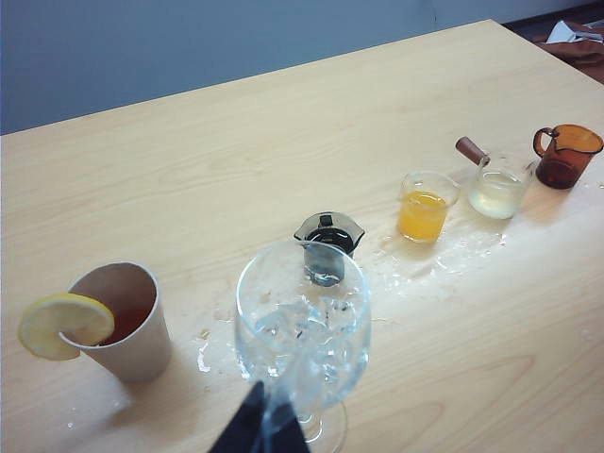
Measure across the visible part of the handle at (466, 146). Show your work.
Physical size ≈ 3.9 cm
Edges: (458, 139), (481, 159)
Size in pixels = √((481 - 458)² + (159 - 139)²) = 30 px
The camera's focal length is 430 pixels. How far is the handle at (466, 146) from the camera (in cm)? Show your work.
Distance from the camera = focal length · physical size / size in pixels = 430 · 3.9 / 30 = 55.9 cm
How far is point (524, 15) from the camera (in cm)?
246.2
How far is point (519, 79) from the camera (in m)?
0.719
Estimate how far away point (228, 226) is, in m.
0.502
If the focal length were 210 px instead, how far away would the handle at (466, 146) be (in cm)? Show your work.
Distance from the camera = focal length · physical size / size in pixels = 210 · 3.9 / 30 = 27.3 cm
